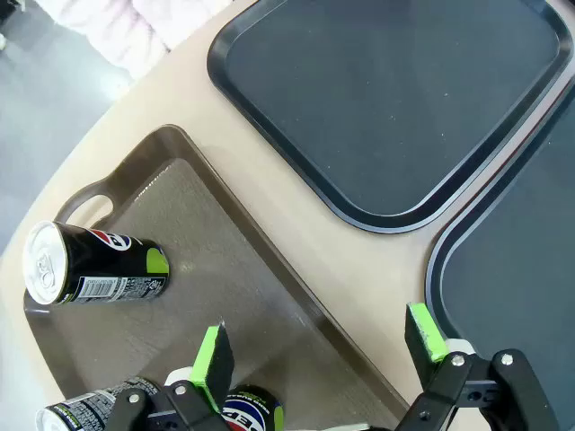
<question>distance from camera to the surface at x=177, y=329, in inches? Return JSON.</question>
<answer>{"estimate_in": 10.1}</answer>
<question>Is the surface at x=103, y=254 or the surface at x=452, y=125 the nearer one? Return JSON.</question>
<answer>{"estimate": "surface at x=103, y=254"}</answer>
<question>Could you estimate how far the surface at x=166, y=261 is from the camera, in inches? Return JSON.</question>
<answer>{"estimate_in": 10.2}</answer>
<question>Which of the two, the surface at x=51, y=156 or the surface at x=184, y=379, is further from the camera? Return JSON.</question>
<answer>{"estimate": "surface at x=51, y=156"}</answer>
